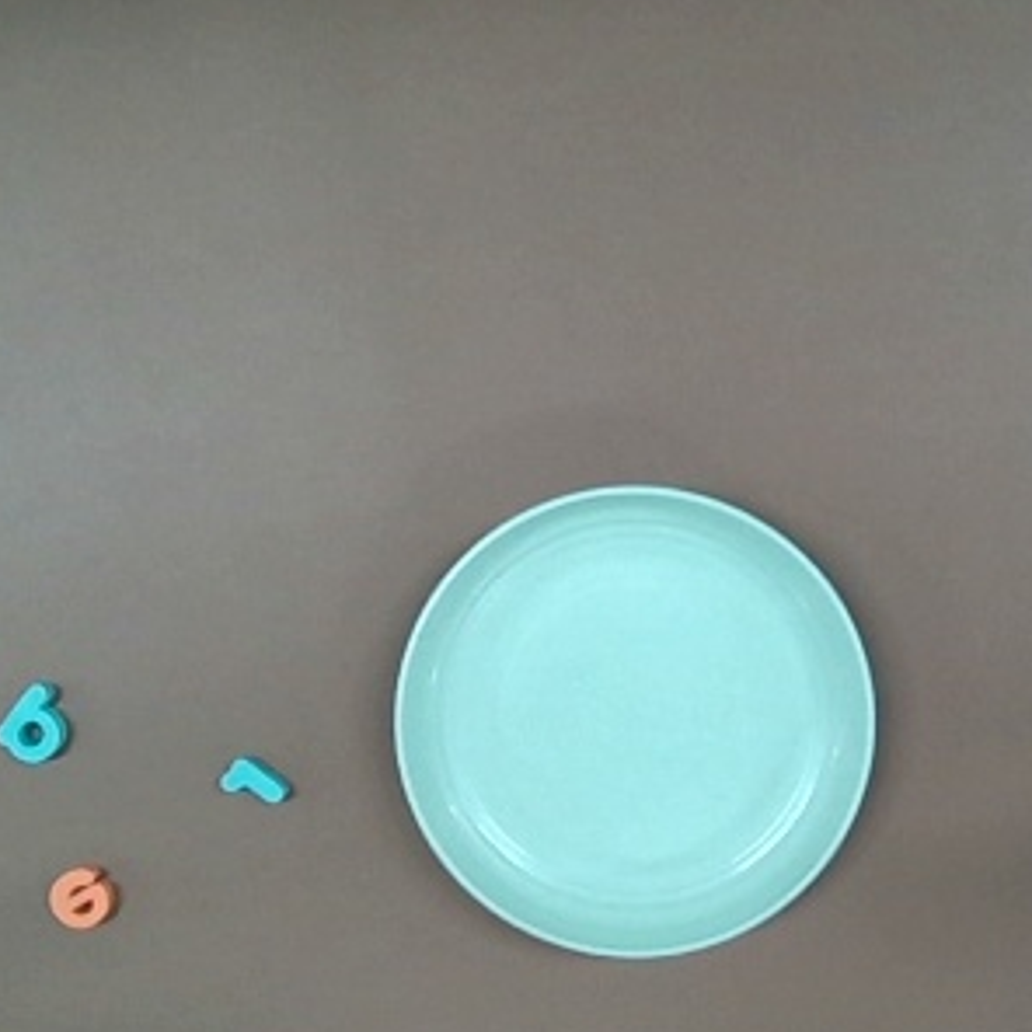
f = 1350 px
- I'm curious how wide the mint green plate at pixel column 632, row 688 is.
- roughly 20.0 centimeters
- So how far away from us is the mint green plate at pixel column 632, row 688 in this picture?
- roughly 58.1 centimeters
